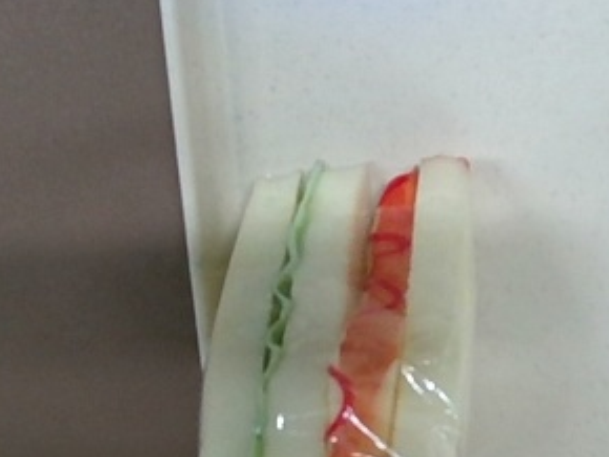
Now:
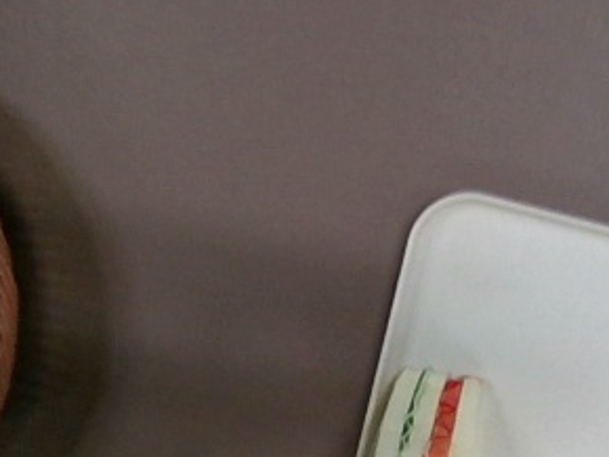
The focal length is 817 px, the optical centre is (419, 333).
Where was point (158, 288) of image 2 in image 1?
out of view
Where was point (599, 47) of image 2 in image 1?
out of view
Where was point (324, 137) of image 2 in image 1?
out of view
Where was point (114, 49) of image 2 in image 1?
out of view
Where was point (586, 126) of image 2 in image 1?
out of view
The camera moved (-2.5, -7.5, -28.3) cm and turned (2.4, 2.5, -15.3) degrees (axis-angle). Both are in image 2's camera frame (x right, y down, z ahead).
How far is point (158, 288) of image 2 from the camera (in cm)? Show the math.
In image 1: out of view, so can't triangulate
Depth by eye ≈ 48.0 cm
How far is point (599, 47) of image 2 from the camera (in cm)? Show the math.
In image 1: out of view, so can't triangulate
Depth by eye ≈ 42.5 cm
